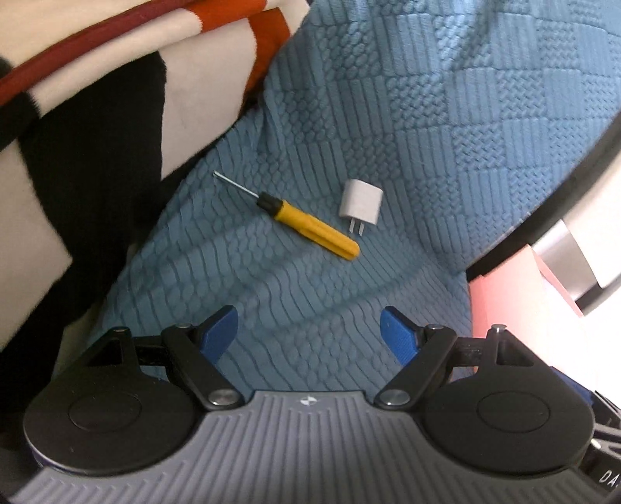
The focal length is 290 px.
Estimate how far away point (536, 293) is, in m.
0.274
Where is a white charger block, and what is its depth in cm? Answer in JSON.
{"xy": [361, 202], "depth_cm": 31.9}
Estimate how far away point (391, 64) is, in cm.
23.9
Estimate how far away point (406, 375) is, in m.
0.068
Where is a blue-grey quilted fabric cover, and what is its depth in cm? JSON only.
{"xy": [464, 107], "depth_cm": 25.1}
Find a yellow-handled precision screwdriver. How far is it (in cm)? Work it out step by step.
Pixel: (309, 226)
Endpoints: (213, 172), (358, 254)
Size in pixels = √((358 - 213)² + (254 - 172)²) = 167 px
Actual size ≈ 16.1 cm
Depth = focal length × actual size / size in pixels = 290 × 16.1 / 167 = 28.0 cm
